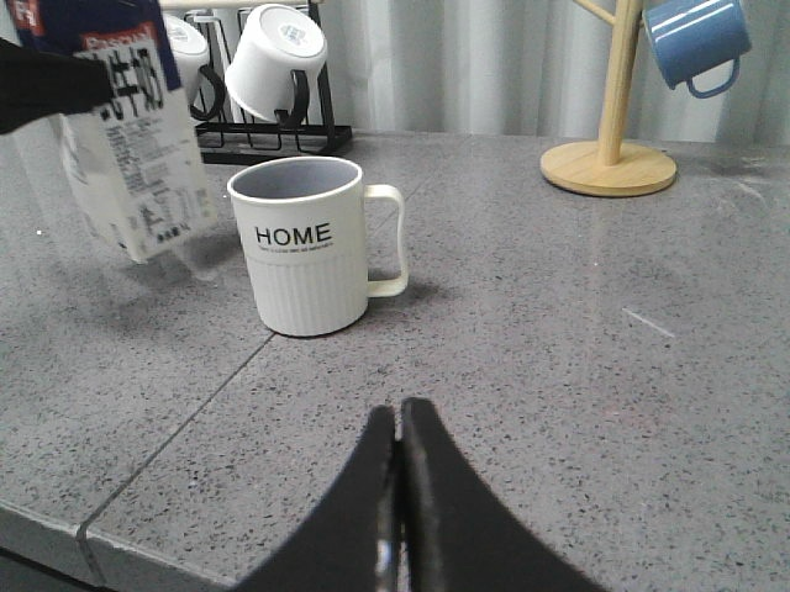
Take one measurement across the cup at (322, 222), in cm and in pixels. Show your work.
True size: about 11.3 cm
Endpoints: (306, 157), (348, 325)
Size in pixels = sqrt((348 - 306)^2 + (325 - 157)^2) = 173 px
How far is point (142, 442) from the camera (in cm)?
32.1
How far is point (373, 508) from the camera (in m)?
0.078
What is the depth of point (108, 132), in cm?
38.2
